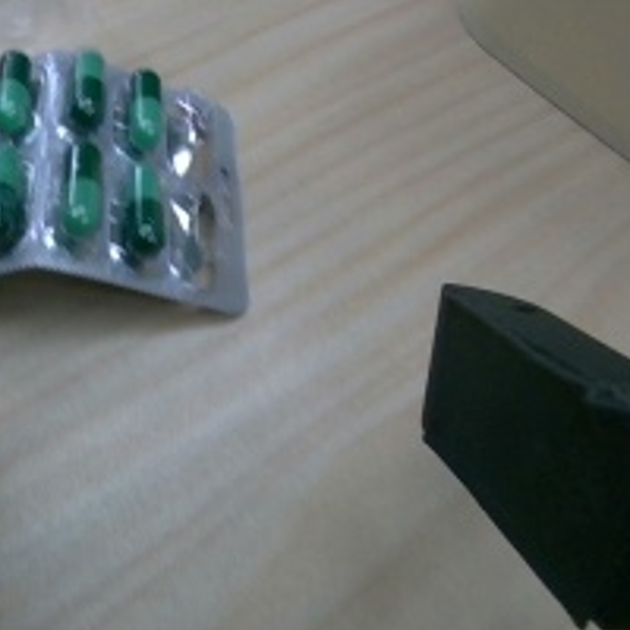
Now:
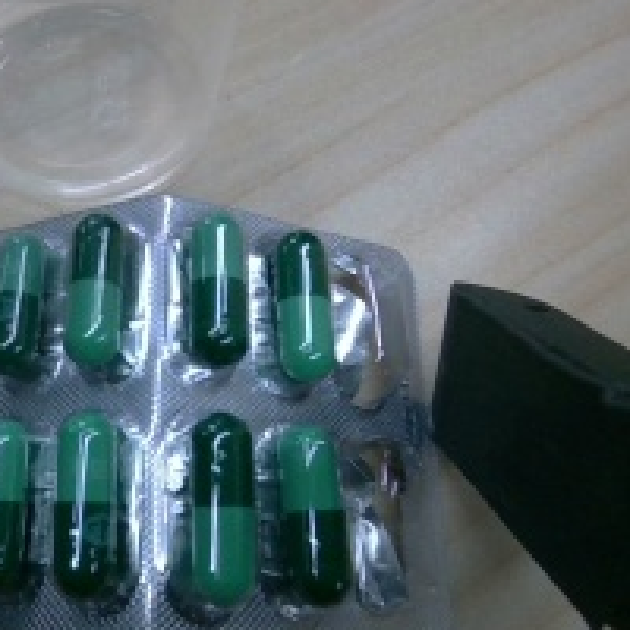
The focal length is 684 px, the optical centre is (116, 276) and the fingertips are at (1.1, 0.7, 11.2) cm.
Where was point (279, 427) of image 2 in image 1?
[123, 157]
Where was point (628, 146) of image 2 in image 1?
[371, 45]
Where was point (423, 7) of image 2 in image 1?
out of view
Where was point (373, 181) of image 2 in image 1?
[198, 65]
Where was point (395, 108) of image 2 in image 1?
[217, 24]
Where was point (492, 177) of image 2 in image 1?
[280, 62]
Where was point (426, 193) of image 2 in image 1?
[234, 72]
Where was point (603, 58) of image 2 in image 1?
out of view
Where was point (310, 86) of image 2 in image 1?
[160, 12]
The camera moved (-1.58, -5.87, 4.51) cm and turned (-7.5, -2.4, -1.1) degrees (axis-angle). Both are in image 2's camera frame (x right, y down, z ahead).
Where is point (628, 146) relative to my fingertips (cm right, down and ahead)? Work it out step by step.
Same point in image 1: (371, 45)
Lens distortion: small
With the camera's turn undone = (371, 45) rotated by (7.5, 2.4, 1.1) degrees = (425, -59)
Shift in y = -59 − 146 = -205 px
Pixels from centre = -59 − 276 = -335 px
Depth = (focal length × move down − pixels from centre × move ahead) / shift = (684 × (-5.87) − (-335) × 4.51) / (-205) = (-4015.08 − (-1510.85)) / (-205) = -2504.23 / (-205) = 12.2 cm
Right of the camera = (x − centre x) × depth / focal length = (628 − 116) × 12.2 / 684 = 9.1 cm
Down from the camera = (y − centre y) × depth / focal length = (146 − 276) × 12.2 / 684 = -2.3 cm
Offset = (right, down, depth) − fingertips = (9.1, -2.3, 12.2) − (1.1, 0.7, 11.2) = (8.0, -3.0, 1.0) cm
If I closed now, would that point be between the fingertips? no
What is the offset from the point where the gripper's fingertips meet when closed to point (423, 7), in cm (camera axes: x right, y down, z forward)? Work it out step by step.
Same point in image 1: out of view, so can't triangulate
Depth by eye ≈ 13.5 cm
Right of the camera = (x − centre x) × depth / focal length = (423 − 116) × 13.5 / 684 = 6.1 cm
Down from the camera = (y − centre y) × depth / focal length = (7 − 276) × 13.5 / 684 = -5.3 cm
Offset = (right, down, depth) − fingertips = (6.1, -5.3, 13.5) − (1.1, 0.7, 11.2) = (5.0, -6.0, 2.3) cm
If I closed now, would that point be between the fingertips? no
